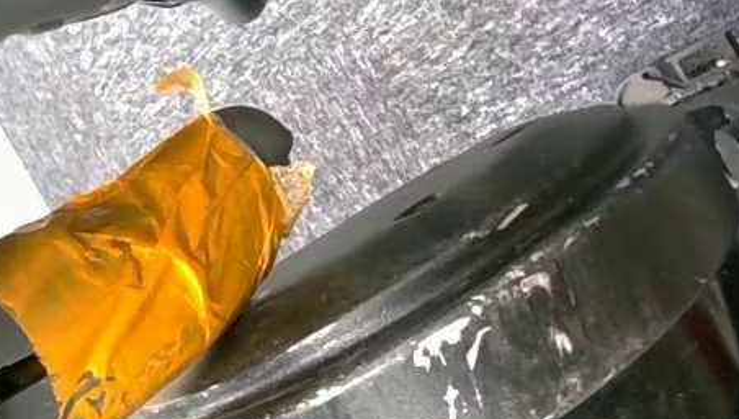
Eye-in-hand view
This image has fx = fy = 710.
(1) Calculate the distance from the spot at pixel (x=551, y=328) to the spot at pixel (x=195, y=38).
1) 20.6 in
2) 35.9 in
Solution: 2
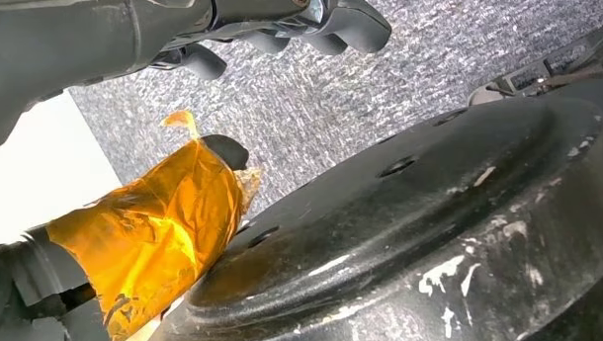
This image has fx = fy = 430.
(2) Calculate the distance from the spot at pixel (x=432, y=68) to the spot at pixel (x=132, y=143).
1) 23.5 in
2) 48.0 in
3) 68.6 in
4) 33.6 in
Solution: 4
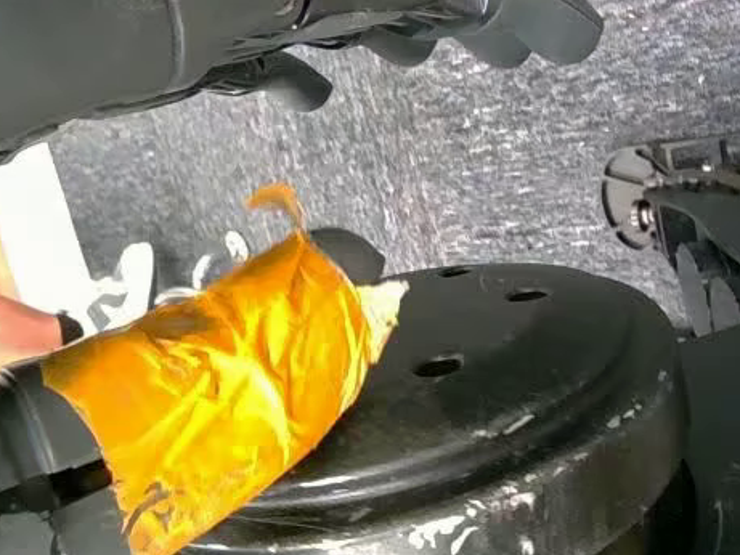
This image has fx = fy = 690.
(3) Calculate the distance from the spot at pixel (x=535, y=542) to the spot at pixel (x=169, y=228).
1) 133.9 in
2) 77.2 in
3) 232.2 in
4) 44.5 in
Solution: 4
